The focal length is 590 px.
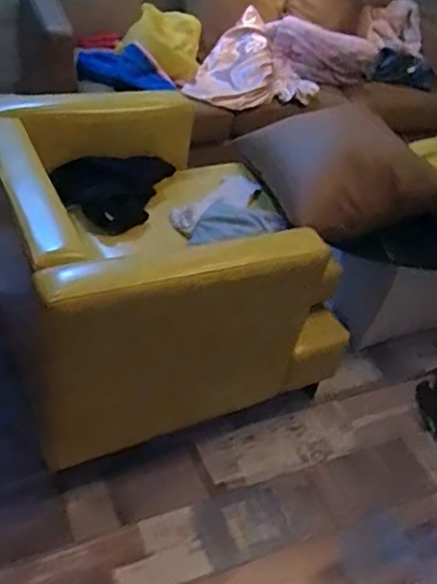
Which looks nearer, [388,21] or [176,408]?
[176,408]

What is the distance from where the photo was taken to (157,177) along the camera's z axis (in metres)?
1.626

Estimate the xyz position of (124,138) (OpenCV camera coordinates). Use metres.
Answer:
(-0.257, -0.421, 1.613)

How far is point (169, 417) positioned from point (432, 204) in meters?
0.832

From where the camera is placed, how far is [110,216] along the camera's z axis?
1.479m

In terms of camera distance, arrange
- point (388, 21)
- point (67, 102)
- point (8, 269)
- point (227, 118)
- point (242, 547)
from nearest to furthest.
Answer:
point (242, 547)
point (67, 102)
point (8, 269)
point (227, 118)
point (388, 21)

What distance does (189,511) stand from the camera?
1399 mm

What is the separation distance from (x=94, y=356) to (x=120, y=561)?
499 millimetres

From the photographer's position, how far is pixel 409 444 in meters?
1.615

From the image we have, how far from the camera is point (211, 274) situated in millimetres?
1141

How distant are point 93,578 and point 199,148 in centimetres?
141.8

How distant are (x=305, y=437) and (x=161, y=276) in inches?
28.73

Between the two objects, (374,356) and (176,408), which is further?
(374,356)

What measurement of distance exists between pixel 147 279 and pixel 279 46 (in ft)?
4.983

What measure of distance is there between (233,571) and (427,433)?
66.8 centimetres

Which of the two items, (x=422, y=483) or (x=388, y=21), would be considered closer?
(x=422, y=483)

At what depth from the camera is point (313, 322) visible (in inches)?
57.65

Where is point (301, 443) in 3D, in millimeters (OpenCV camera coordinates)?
(217, 395, 1579)

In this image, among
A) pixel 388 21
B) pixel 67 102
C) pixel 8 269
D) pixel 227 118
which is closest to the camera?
pixel 67 102

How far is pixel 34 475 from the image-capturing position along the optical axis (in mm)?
1370

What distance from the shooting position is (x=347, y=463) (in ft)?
5.131

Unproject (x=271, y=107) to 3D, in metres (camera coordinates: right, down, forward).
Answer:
(0.189, -0.663, 2.109)

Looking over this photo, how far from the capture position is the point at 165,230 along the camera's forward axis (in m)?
1.509
